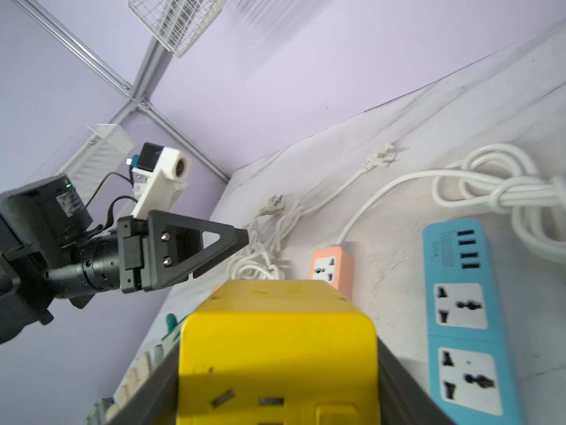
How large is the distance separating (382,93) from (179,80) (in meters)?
0.53

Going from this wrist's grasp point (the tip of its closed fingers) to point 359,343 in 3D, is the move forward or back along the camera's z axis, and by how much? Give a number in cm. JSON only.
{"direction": "back", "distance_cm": 2.1}

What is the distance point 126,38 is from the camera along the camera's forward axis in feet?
1.97

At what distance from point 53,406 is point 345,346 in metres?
0.87

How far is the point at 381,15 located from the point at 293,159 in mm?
336

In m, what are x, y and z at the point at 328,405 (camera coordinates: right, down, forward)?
(0.013, 0.053, 0.072)

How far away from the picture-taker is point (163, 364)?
7.5 centimetres

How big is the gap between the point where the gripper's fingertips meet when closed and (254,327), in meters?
0.03

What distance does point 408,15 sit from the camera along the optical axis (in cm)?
36.3

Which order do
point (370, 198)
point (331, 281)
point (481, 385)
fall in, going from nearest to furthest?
point (481, 385)
point (331, 281)
point (370, 198)

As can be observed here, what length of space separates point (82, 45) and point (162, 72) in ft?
0.86

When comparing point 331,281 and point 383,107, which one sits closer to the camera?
point 331,281

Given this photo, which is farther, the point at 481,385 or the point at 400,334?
the point at 400,334

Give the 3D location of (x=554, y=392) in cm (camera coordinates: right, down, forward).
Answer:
(18.6, 11.5, 17.1)

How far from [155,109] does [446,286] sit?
34.86 inches

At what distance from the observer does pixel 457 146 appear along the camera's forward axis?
32.5 centimetres

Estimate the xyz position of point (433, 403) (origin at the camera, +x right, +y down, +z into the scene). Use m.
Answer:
(0.039, 0.047, 0.064)

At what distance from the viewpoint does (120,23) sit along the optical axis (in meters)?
0.57

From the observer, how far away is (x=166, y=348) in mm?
84

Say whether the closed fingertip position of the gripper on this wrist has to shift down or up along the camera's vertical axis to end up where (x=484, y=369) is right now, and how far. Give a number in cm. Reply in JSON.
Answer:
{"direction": "down", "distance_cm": 5.8}

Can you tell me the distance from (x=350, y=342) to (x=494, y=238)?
0.822ft

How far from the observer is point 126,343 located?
0.69 metres

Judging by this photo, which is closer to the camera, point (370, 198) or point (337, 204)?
point (370, 198)

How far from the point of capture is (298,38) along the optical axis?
0.45 meters

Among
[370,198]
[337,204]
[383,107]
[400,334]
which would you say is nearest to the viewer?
[400,334]

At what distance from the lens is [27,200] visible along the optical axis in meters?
0.21

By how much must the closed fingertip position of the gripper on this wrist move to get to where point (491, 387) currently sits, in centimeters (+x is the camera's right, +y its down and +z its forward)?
(15.0, 6.6, 7.9)
